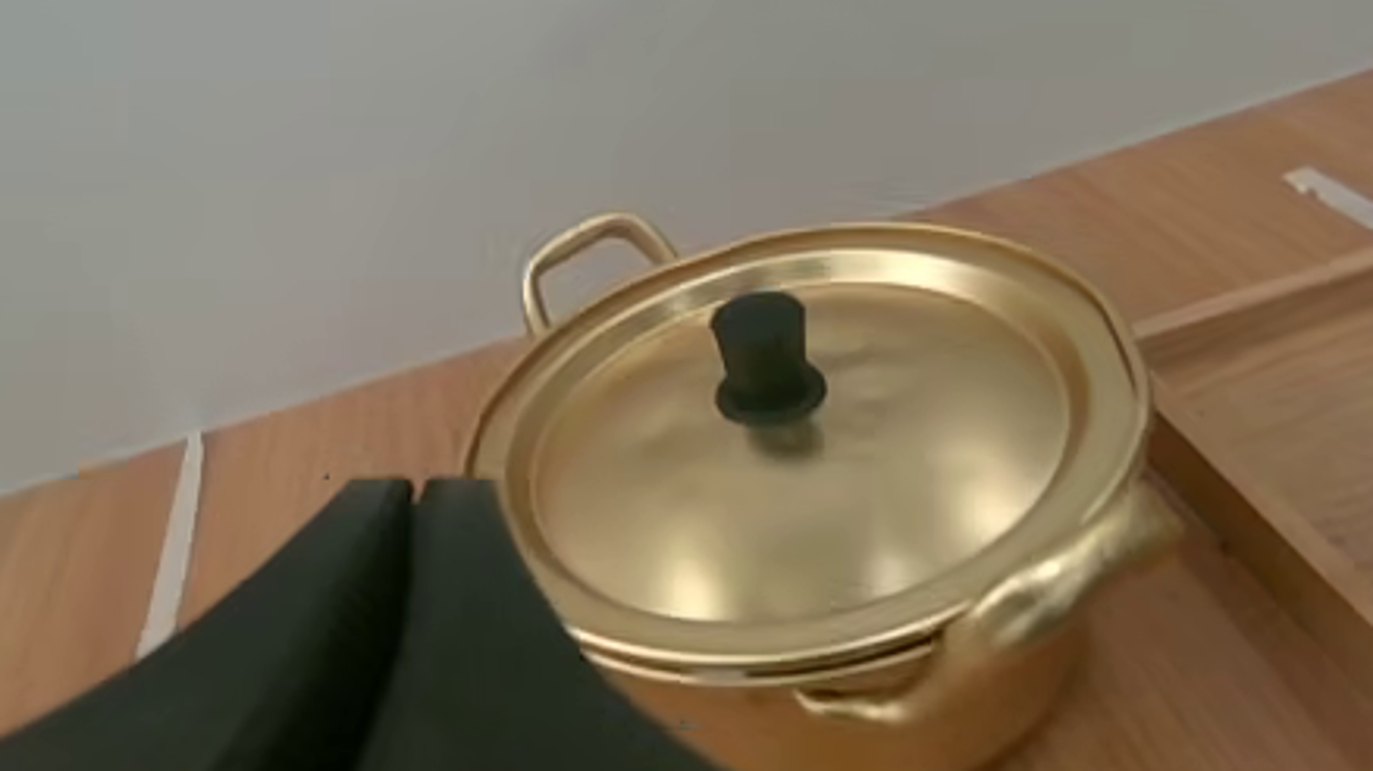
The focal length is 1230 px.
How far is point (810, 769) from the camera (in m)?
0.27
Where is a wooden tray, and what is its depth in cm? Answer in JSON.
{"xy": [1340, 402], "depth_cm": 34.3}
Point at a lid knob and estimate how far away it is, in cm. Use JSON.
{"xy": [769, 383], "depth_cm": 29.6}
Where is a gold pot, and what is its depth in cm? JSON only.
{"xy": [819, 471], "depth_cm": 28.0}
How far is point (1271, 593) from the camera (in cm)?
30.4
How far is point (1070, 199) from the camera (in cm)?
49.7
